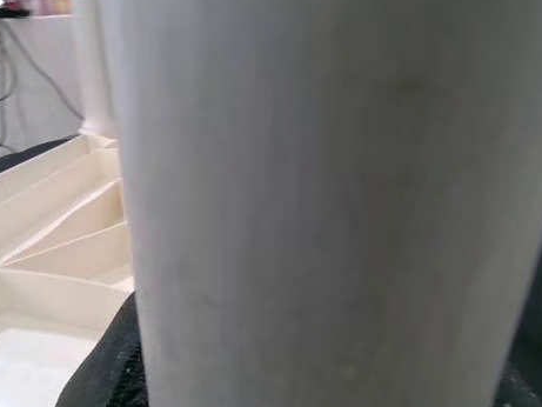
Input: How much distance separates the camera from the leg near column 342, row 218? In meters, please.
Output: 0.048 m
Input: How far is pixel column 367, row 402 from me, looking through this camera? In meters, please.
Output: 0.057 m
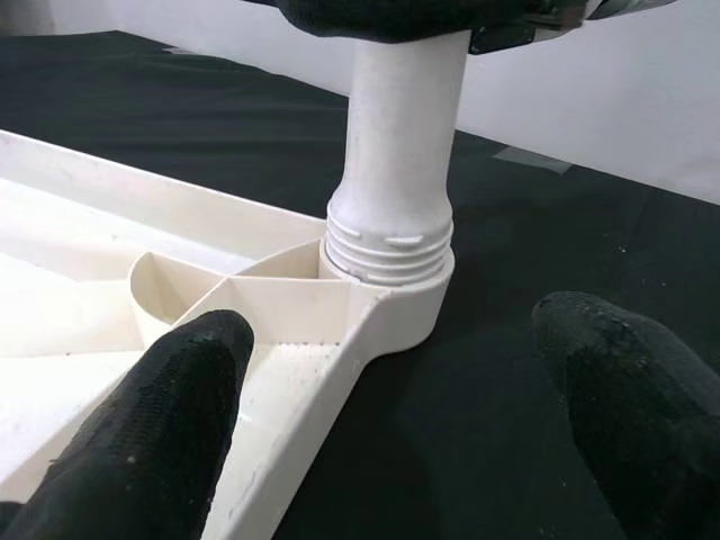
Input: How much distance separates the camera from the socket near column 407, row 314? In meters, please.
Output: 0.220 m
Input: How far is pixel column 304, row 288 from me, looking through this camera? In meters, please.
Output: 0.213 m
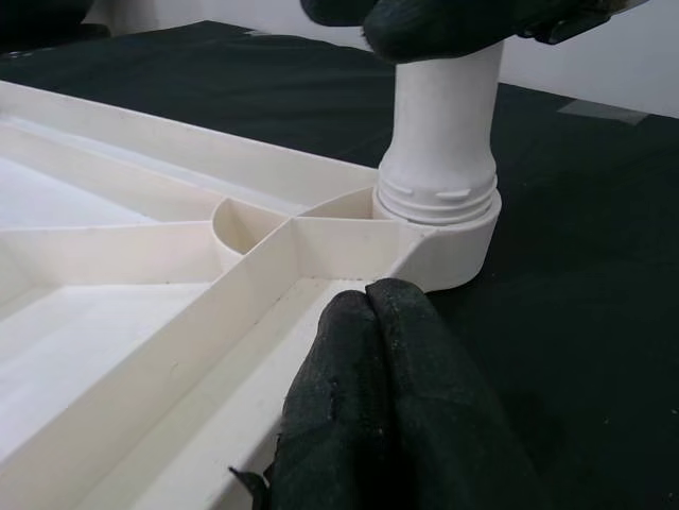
Input: How much distance separates the camera from pixel column 219, row 393? In meters, please.
Output: 0.163 m
Input: How far is the socket near column 458, row 253 from me, looking through this camera? In meters, please.
Output: 0.201 m
